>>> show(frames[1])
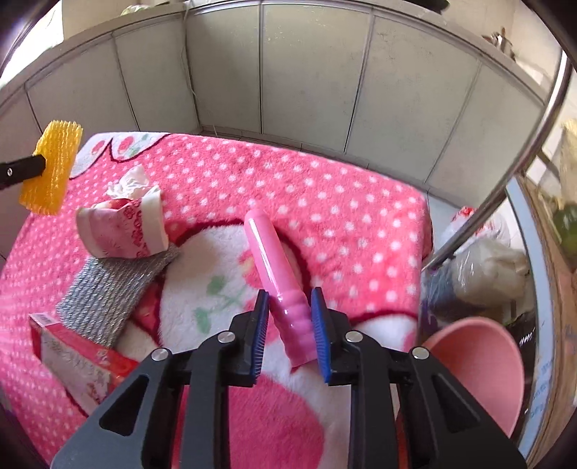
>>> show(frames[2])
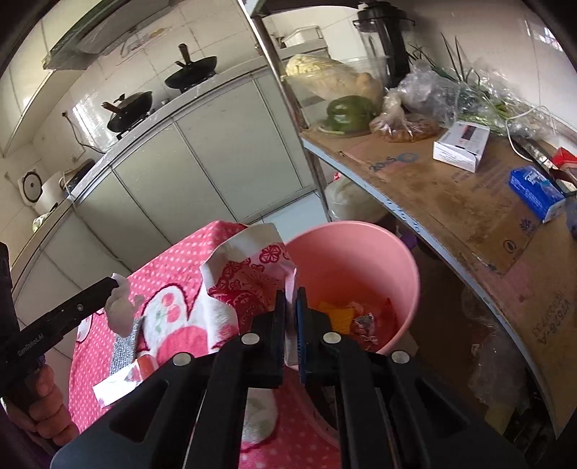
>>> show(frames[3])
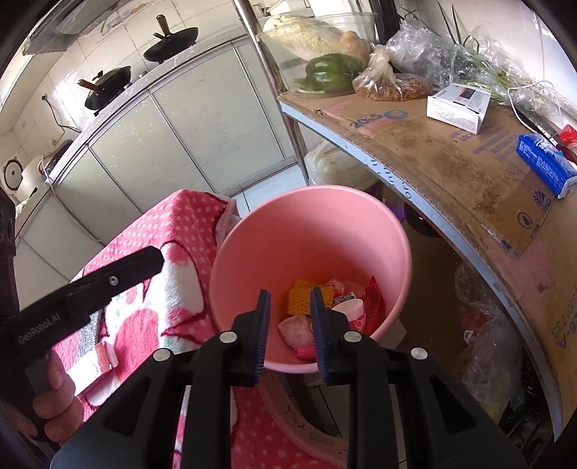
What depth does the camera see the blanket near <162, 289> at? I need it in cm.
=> ~20.6 centimetres
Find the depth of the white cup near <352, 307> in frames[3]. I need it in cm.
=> ~29.7 centimetres
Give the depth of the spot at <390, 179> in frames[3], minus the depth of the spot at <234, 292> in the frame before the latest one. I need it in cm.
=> 11.3 centimetres
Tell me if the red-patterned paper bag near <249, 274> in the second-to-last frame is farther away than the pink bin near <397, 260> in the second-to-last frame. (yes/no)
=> no
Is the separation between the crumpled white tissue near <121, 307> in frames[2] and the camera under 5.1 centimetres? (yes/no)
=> no
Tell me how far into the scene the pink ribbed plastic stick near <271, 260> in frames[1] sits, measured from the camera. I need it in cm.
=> ~13.3 centimetres
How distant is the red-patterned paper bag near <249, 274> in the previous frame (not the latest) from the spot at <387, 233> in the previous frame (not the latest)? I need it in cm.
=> ~23.2 centimetres
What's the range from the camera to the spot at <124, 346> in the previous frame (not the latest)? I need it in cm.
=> ~26.3 centimetres
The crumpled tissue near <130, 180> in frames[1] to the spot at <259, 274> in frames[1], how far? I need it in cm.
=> ~15.5 centimetres
